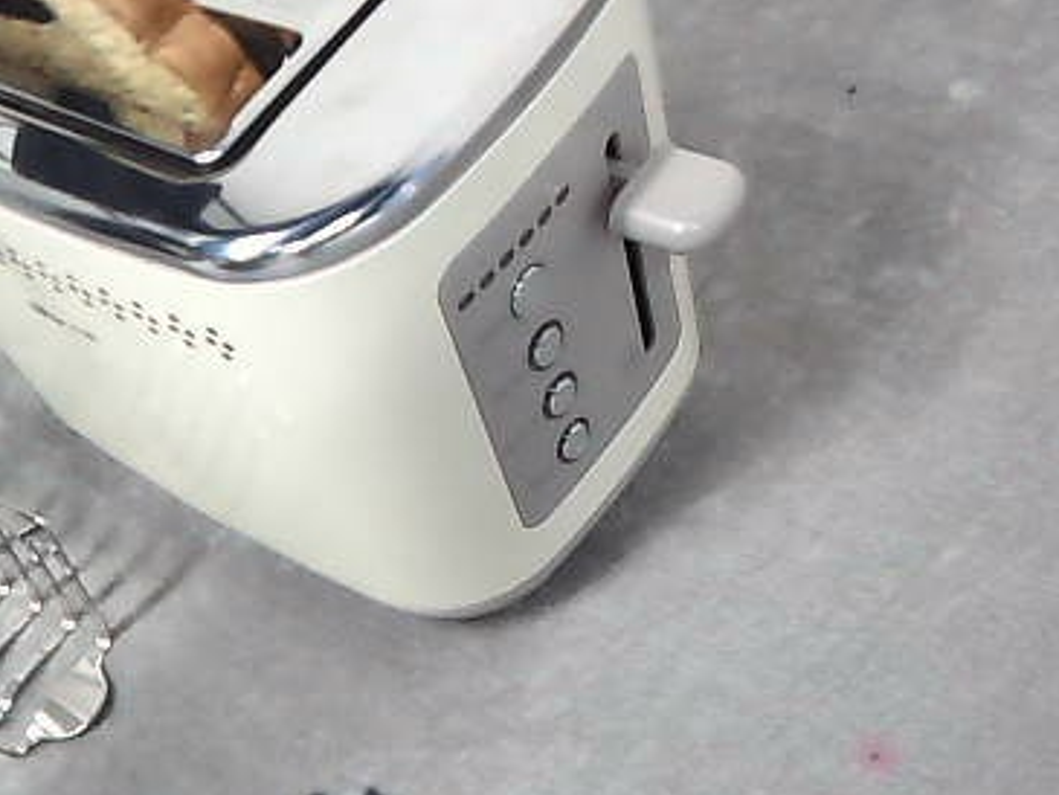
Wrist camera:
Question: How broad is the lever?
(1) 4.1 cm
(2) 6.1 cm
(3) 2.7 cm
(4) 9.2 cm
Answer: 3

